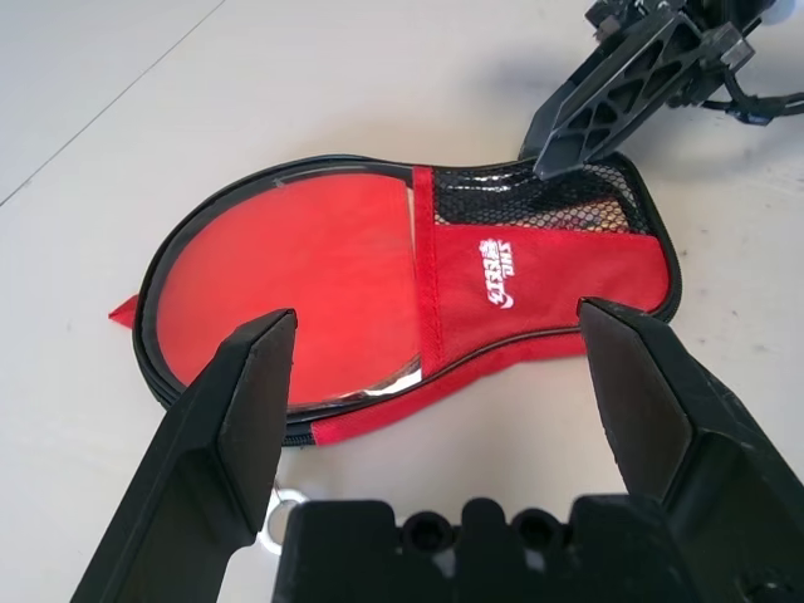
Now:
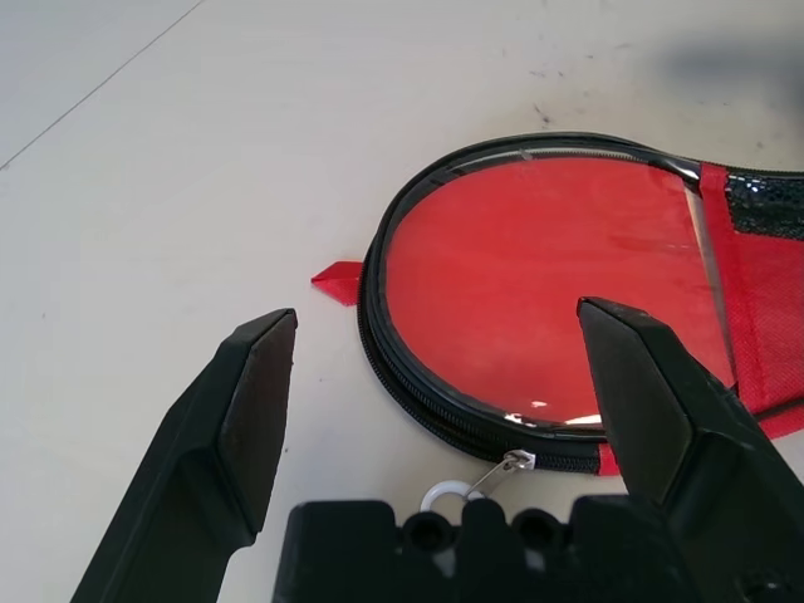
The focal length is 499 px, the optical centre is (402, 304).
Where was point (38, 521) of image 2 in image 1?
[22, 517]
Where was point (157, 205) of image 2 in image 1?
[138, 214]
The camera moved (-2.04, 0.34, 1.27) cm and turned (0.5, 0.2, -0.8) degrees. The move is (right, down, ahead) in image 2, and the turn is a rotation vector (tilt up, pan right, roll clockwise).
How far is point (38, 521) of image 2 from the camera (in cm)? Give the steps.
In image 1: (22, 517)
Lens distortion: small
Without the rotation = (22, 517) rotated by (-0.5, -0.2, 0.8) degrees = (15, 517)
Parallax in x = 15 - 38 = -23 px
Pixels from centre = 15 - 402 = -387 px
Depth = (focal length * move right - pixels from centre * move ahead) / parallax = (499 * (-2.04) - (-387) * 1.27) / (-23) = (-1017.96 - (-491.49)) / (-23) = -526.47 / (-23) = 22.9 cm
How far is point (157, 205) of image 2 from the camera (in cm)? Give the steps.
In image 1: (138, 214)
Lens distortion: small
Without the rotation = (138, 214) rotated by (-0.5, -0.2, 0.8) degrees = (137, 215)
Parallax in x = 137 - 157 = -20 px
Pixels from centre = 137 - 402 = -265 px
Depth = (focal length * move right - pixels from centre * move ahead) / parallax = (499 * (-2.04) - (-265) * 1.27) / (-20) = (-1017.96 - (-336.55)) / (-20) = -681.41 / (-20) = 34.1 cm
